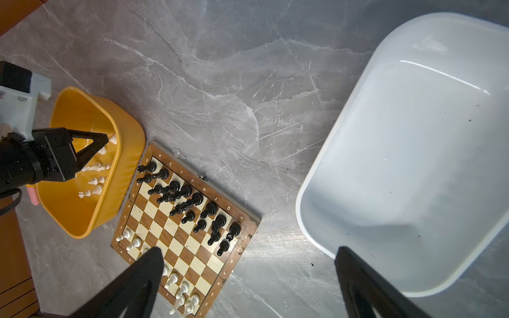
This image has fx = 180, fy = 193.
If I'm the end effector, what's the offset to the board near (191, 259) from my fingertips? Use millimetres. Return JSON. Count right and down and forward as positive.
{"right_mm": -100, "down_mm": 215, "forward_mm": 147}
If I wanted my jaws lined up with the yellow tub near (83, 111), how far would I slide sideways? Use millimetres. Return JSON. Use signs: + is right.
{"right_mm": -321}
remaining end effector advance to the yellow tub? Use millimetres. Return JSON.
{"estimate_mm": 292}
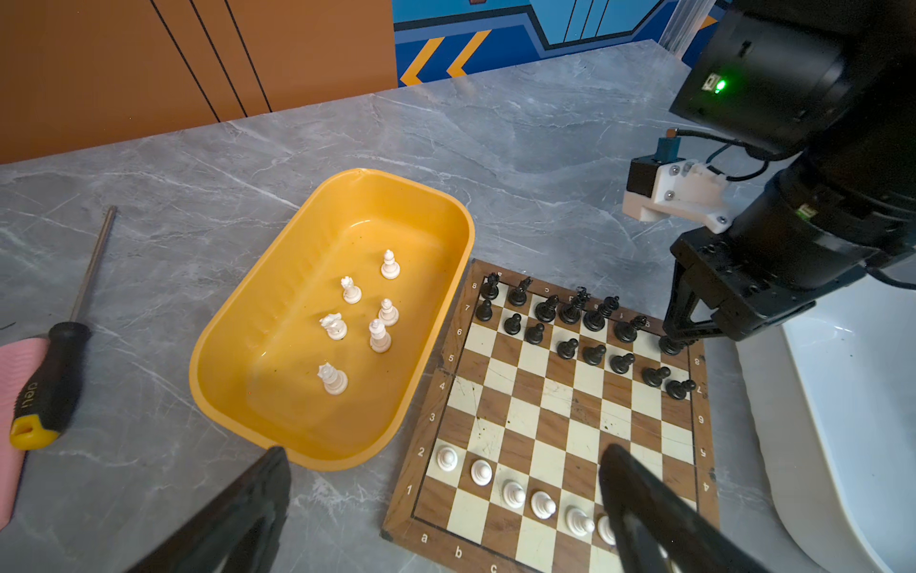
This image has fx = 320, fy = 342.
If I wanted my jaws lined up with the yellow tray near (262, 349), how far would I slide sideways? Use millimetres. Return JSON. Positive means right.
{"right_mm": -166}
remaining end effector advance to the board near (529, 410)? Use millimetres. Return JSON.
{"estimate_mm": 137}
